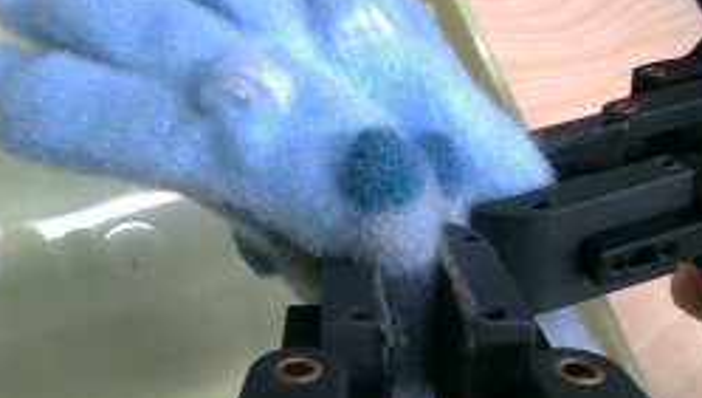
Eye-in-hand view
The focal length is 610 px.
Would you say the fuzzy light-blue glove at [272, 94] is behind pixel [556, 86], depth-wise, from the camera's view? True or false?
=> False
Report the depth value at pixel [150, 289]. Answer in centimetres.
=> Roughly 19.8 centimetres
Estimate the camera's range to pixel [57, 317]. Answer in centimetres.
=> Roughly 17.9 centimetres
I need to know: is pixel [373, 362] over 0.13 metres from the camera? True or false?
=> False
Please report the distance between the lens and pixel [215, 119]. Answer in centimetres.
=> Roughly 8.8 centimetres
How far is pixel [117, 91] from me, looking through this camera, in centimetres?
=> Roughly 8.6 centimetres
